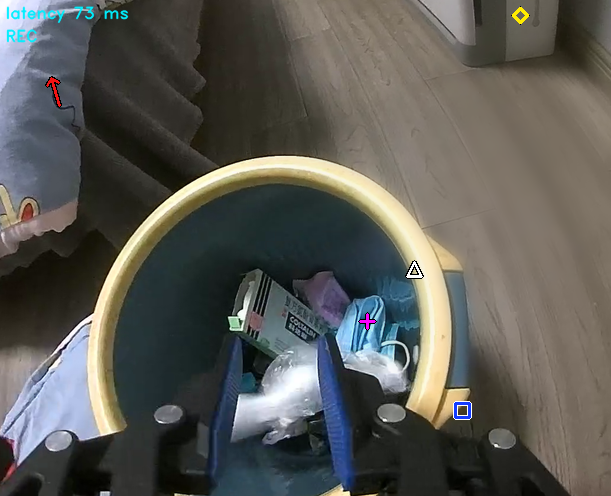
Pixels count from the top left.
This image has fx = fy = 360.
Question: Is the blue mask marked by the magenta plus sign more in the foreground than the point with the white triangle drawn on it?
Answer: no

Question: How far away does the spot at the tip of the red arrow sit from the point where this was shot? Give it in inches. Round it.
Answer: 9 inches

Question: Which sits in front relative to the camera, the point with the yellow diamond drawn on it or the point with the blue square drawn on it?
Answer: the point with the blue square drawn on it

